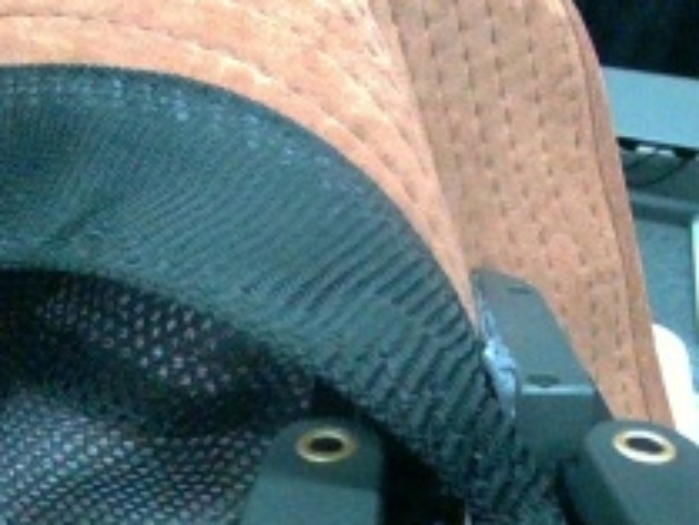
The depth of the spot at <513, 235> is 14.3 cm.
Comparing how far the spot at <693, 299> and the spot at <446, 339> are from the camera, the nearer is the spot at <446, 339>.
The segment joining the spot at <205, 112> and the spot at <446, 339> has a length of 3.8 cm.
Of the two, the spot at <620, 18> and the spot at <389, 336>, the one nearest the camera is the spot at <389, 336>.
